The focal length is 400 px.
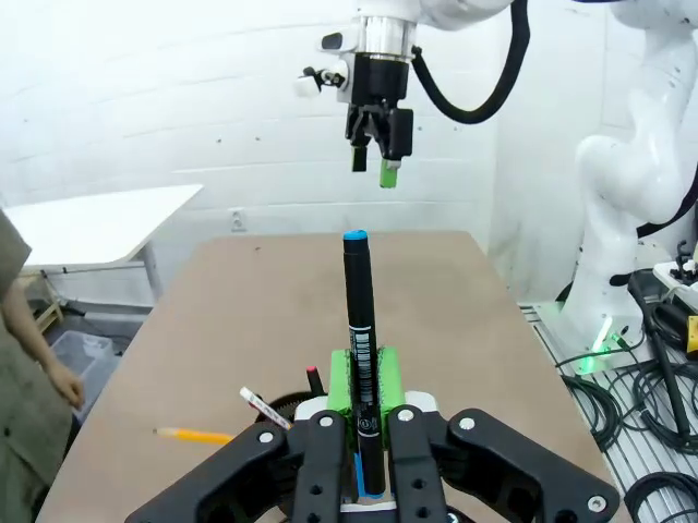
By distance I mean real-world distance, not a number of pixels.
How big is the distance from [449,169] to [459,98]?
1.001ft

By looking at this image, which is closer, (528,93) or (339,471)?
(339,471)

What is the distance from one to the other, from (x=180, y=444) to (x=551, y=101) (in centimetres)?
173.5

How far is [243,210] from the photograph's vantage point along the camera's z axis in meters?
1.73

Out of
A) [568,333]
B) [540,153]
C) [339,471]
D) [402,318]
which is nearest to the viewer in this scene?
[339,471]

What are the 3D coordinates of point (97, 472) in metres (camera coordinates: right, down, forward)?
(-0.266, 0.218, 0.319)

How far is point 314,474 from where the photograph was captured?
0.08 m

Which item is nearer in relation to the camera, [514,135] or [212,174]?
[514,135]

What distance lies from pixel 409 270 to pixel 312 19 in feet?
4.02

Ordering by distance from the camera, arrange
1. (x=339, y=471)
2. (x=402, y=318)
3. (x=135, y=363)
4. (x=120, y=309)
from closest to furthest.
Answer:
(x=339, y=471)
(x=135, y=363)
(x=402, y=318)
(x=120, y=309)

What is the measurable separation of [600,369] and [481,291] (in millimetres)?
290

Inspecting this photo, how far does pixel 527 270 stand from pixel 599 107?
2.819ft

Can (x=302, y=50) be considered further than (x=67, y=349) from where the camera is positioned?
No

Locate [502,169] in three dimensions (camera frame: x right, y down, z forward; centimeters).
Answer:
(65.7, -41.8, 157.1)

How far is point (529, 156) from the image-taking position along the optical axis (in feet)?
5.03

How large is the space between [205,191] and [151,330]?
1.28 metres

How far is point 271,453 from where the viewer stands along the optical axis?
8.9 centimetres

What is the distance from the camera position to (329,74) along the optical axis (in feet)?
1.43

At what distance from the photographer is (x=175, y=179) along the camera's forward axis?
5.473ft

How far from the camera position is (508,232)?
5.579ft

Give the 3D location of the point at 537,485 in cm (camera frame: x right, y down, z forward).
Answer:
(4.2, 4.8, 7.1)

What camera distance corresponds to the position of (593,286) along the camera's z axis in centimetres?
61.0

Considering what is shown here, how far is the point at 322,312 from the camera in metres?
0.58
